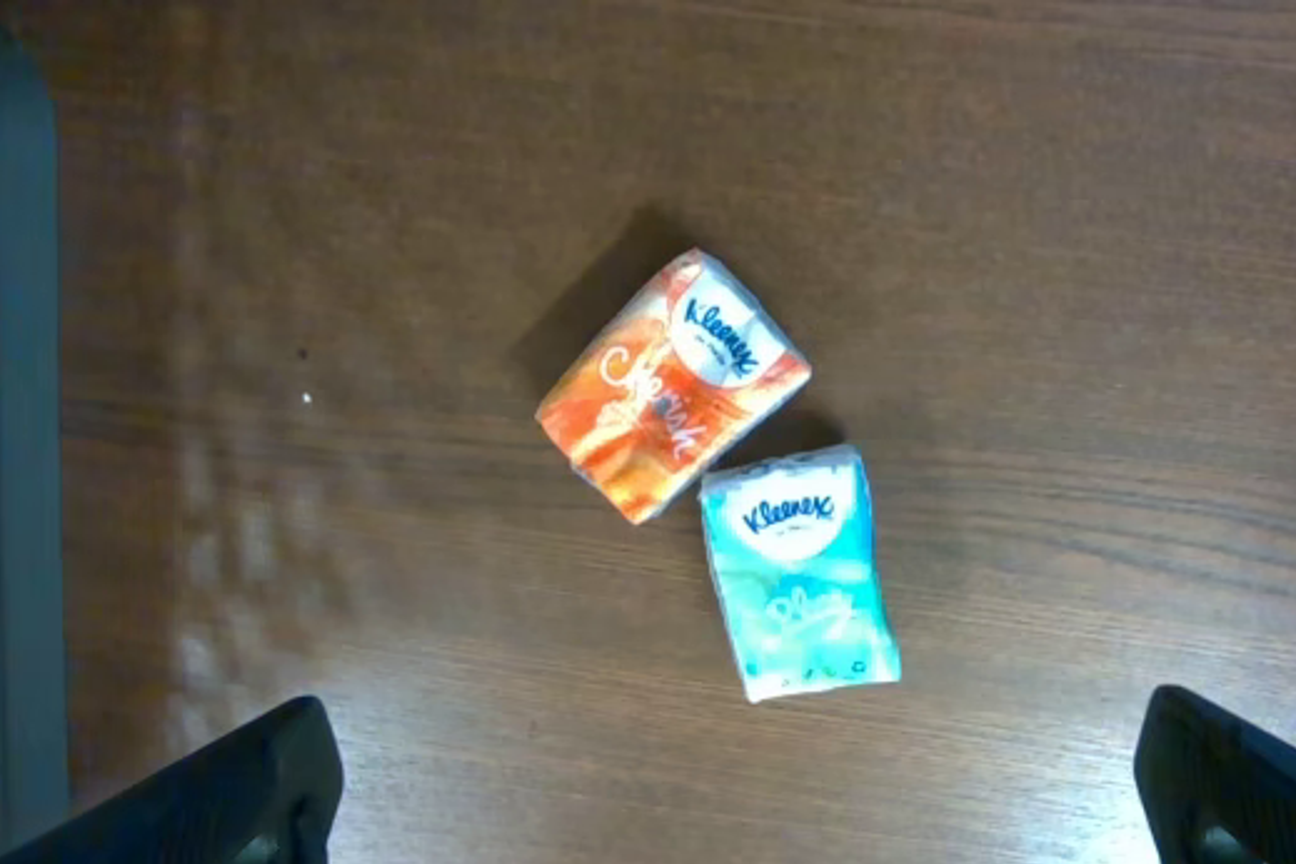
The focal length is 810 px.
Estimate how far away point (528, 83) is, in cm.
26.3
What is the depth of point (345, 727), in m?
0.312
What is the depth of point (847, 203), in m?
0.262
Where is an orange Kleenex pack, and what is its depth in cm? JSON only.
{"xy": [687, 370], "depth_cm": 25.3}
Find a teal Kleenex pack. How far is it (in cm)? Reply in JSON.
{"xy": [787, 513], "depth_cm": 25.1}
